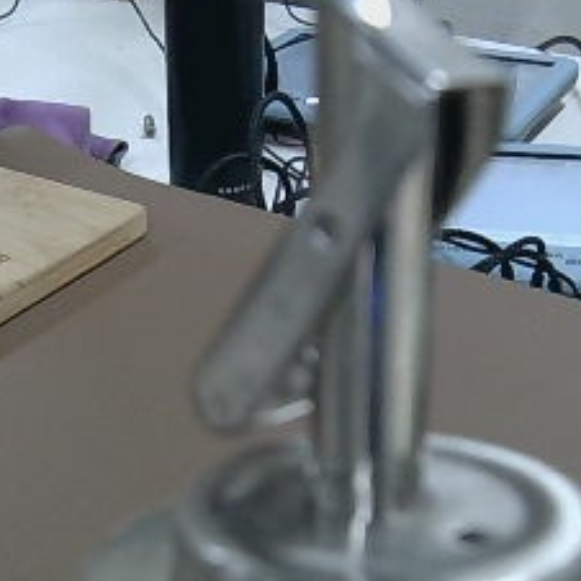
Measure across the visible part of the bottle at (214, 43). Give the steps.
Actual size ≈ 6.8 cm
Edges: (165, 43), (263, 43)
Size in the image = 263 − 165 = 98 px
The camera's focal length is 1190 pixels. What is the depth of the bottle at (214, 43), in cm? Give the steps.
Depth = focal length × actual size / size in the image = 1190 × 6.8 / 98 = 82.6 cm
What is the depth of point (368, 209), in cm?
17.6
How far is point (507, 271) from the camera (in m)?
0.682
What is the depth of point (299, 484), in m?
0.208
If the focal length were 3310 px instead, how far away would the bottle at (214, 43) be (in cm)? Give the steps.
Depth = focal length × actual size / size in the image = 3310 × 6.8 / 98 = 229.7 cm
